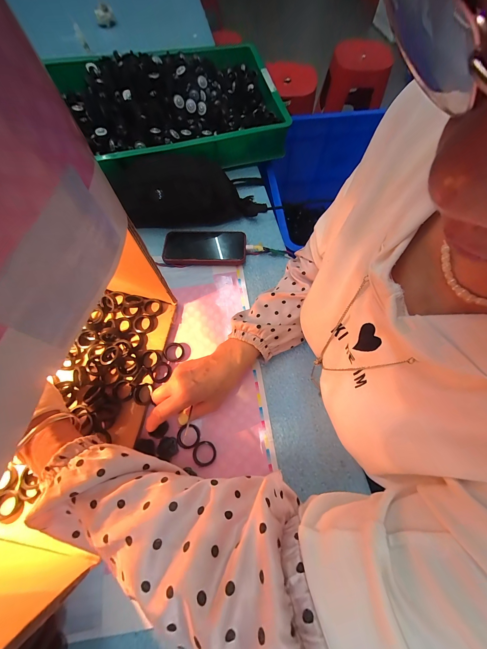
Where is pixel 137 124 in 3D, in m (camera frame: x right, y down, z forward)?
(-0.218, -0.413, 0.511)

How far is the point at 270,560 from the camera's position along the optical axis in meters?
0.15

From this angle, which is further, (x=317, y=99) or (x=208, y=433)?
(x=317, y=99)

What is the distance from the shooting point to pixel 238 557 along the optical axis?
16.2cm

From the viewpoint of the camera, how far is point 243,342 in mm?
369

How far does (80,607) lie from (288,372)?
401 mm

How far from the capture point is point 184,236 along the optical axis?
51.3 cm

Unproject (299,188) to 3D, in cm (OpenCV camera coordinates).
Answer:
(19.9, -48.6, 88.6)

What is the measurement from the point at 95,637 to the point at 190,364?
0.34m

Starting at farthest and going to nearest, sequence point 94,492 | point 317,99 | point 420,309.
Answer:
point 317,99
point 94,492
point 420,309

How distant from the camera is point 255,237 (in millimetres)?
519

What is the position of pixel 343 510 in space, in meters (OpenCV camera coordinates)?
(0.071, 0.132, 0.176)

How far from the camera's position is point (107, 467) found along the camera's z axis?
21.7 cm

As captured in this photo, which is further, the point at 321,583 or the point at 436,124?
the point at 436,124

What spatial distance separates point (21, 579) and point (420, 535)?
38.8 centimetres

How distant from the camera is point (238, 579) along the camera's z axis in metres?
0.15

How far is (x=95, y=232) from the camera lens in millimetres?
189

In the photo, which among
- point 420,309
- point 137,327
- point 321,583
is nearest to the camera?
point 321,583

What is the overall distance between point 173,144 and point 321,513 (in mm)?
650

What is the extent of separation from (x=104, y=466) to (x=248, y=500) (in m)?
0.13

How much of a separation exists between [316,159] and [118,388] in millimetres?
892

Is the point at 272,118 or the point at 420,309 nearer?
the point at 420,309

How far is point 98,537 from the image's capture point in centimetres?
19.3
